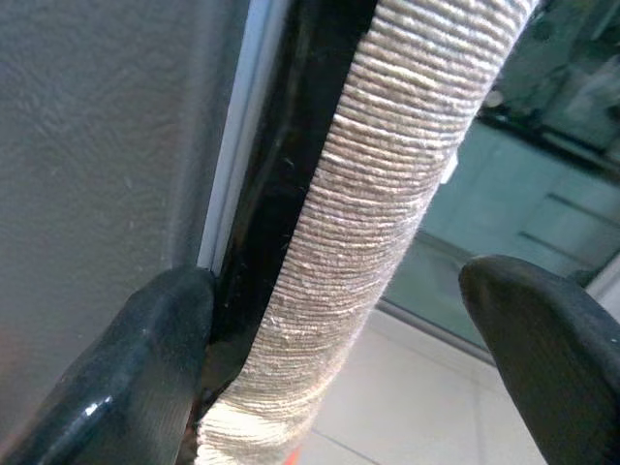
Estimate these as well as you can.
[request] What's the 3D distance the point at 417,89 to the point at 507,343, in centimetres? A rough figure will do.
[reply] 6
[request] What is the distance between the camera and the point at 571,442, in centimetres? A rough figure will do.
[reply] 7
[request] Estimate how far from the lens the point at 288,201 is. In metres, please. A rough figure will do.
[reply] 0.08
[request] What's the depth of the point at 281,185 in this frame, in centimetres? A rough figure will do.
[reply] 8
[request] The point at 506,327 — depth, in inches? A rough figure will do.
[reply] 3
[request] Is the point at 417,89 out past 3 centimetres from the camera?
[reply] yep
